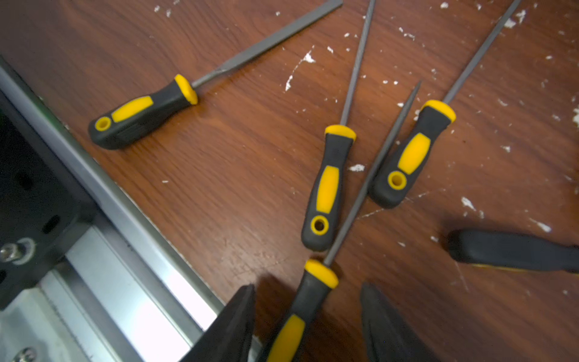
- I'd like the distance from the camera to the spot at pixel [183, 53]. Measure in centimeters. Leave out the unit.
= 15.1
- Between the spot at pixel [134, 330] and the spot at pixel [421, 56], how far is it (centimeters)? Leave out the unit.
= 22.5
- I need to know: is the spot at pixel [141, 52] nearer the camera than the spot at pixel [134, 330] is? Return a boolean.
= false
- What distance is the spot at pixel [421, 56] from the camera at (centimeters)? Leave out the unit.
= 13.3
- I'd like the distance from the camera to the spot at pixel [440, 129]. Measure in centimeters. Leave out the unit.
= 10.9
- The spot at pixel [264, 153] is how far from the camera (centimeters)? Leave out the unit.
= 12.5
